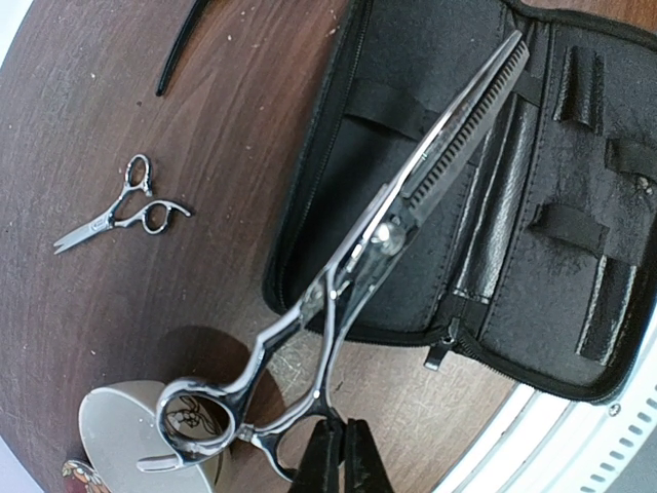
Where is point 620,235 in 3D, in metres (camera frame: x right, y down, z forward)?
(0.148, -0.011, 0.138)

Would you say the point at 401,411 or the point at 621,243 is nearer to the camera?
the point at 621,243

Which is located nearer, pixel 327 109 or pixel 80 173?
pixel 327 109

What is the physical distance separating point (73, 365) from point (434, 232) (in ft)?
1.114

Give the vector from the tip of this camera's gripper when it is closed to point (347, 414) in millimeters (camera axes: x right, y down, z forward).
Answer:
(6, 47, 110)

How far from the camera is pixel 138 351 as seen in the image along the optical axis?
0.235 meters

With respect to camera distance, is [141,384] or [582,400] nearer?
[582,400]

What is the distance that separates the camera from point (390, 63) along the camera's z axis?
0.484 ft

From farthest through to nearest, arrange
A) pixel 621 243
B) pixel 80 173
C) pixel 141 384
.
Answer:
pixel 80 173 > pixel 141 384 > pixel 621 243

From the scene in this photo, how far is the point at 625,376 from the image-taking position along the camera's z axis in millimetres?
128

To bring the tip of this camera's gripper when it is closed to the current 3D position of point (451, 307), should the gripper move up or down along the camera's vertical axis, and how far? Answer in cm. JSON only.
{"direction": "up", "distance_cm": 2.6}

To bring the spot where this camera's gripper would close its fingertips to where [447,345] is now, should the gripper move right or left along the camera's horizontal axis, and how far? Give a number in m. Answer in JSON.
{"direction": "right", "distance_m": 0.058}

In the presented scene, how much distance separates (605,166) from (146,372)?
1.111ft

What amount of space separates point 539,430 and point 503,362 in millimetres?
72

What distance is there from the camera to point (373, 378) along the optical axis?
0.650 ft

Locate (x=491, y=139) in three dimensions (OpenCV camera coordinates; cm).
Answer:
(8.2, -6.3, 16.5)

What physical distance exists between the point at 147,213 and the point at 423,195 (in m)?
0.204

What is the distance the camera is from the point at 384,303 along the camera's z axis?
17.2cm

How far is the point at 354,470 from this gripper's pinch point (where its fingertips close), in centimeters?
2.6

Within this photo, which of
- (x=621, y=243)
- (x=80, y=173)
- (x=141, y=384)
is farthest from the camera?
(x=80, y=173)

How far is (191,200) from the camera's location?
0.216 meters

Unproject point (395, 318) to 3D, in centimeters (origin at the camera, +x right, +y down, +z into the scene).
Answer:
(3.0, 3.2, 17.4)

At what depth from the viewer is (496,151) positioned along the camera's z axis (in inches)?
6.51

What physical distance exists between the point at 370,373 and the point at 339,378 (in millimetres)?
19

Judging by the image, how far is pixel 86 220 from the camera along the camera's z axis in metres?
0.240

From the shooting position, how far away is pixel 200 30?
208 mm

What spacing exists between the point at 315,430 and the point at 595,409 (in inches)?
7.85
